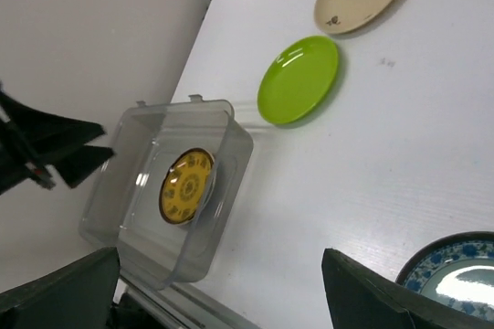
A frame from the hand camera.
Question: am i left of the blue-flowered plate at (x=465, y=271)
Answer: yep

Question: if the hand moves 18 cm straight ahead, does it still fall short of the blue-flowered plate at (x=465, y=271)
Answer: nope

